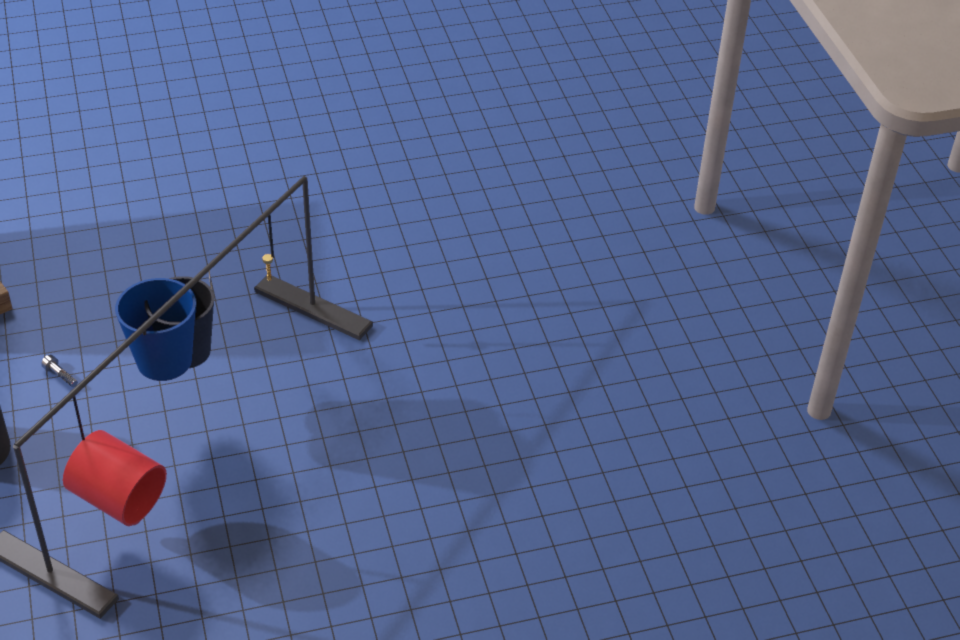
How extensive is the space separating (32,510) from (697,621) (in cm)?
69.9

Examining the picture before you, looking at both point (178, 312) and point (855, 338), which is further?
point (855, 338)

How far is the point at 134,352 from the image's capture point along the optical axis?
5.657 ft

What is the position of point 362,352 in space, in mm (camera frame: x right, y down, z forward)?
(-144, 40, 1956)

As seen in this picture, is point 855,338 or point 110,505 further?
point 855,338

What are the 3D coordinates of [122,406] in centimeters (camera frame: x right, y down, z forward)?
(-42.1, 10.2, 188.3)

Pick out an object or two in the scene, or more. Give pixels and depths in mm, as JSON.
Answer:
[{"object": "bolt", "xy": [53, 366], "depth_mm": 1906}, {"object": "mug", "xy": [114, 477], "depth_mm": 1635}]

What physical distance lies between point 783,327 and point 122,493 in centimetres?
85.2

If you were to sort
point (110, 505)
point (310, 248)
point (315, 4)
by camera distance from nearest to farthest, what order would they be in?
point (110, 505) → point (310, 248) → point (315, 4)

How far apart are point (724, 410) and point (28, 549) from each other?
0.81 metres

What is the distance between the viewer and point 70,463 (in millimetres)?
1648

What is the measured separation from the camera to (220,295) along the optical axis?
2.02 metres

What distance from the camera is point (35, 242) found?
2.08m

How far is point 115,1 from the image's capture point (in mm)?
2473

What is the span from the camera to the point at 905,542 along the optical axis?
1.77 m

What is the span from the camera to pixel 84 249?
207.3cm

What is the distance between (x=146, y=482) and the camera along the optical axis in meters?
1.70

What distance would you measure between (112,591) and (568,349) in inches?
24.58
